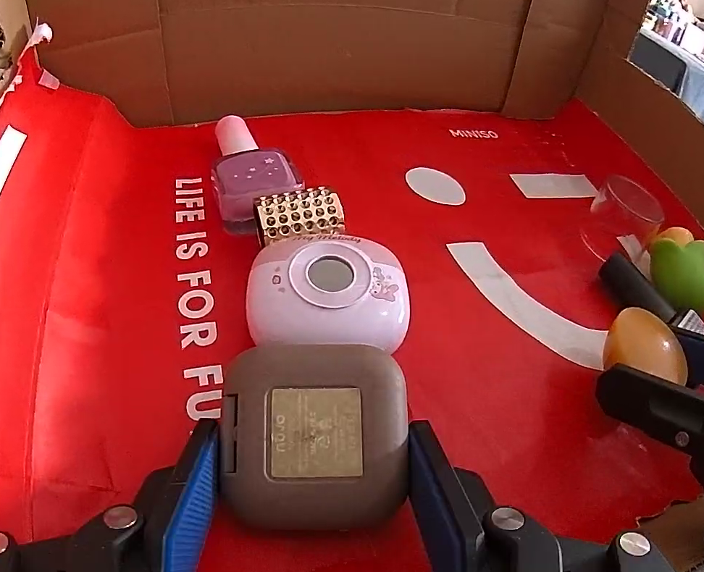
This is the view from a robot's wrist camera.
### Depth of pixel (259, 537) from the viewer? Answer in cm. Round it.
10 cm

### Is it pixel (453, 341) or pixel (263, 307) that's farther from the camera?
pixel (453, 341)

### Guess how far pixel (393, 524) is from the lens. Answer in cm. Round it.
11 cm

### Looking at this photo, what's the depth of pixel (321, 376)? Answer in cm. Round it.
11 cm

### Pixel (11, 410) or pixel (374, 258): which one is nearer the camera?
pixel (11, 410)

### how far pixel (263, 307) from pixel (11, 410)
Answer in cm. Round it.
8 cm

